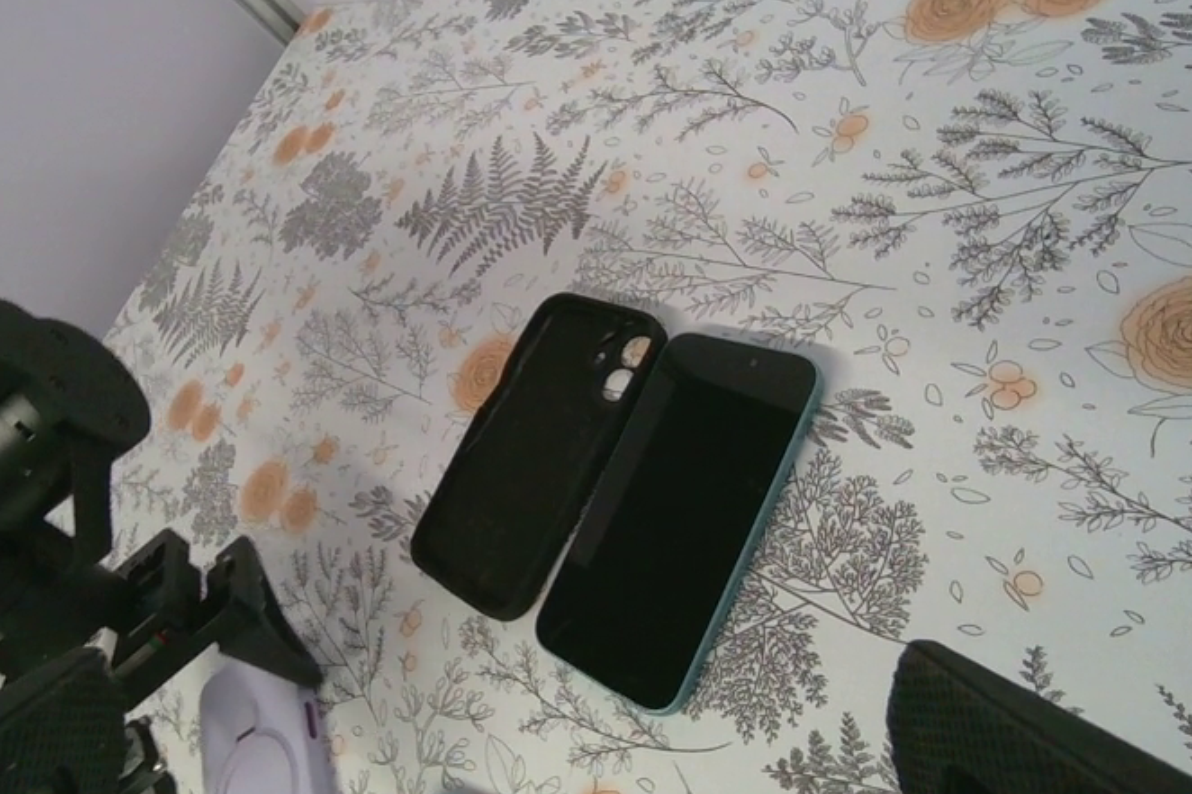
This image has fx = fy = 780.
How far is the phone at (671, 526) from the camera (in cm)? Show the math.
Real span ≈ 14.5 cm
Opposite edges: (602, 684), (751, 346)
Apparent span = sqrt((751 - 602)^2 + (684 - 346)^2) = 369 px
Distance from the camera = focal length * real span / apparent span = 780 * 14.5 / 369 = 30.7 cm
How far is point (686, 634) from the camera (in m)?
0.282
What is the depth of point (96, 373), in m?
0.285
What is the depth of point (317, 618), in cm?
40.8
